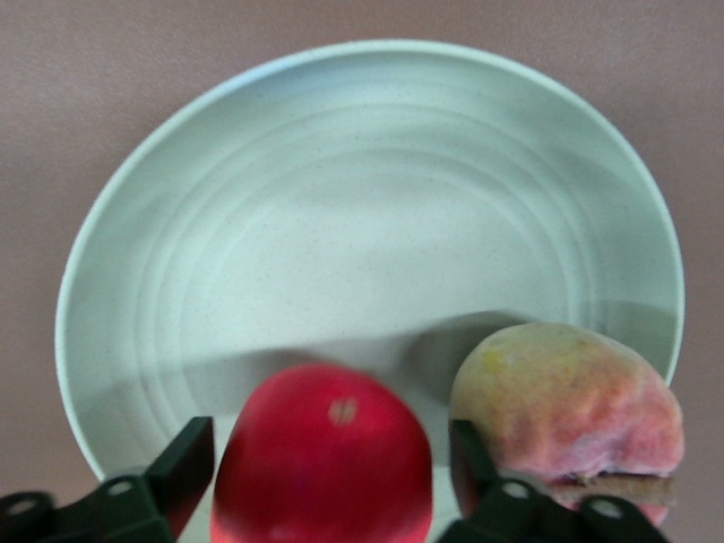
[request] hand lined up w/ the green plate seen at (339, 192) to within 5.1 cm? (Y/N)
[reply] N
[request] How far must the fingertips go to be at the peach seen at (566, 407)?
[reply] 3 in
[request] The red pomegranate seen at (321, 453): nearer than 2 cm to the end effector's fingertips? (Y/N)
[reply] N
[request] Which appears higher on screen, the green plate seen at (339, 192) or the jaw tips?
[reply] the green plate seen at (339, 192)
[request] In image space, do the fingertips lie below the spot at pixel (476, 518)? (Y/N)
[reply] N
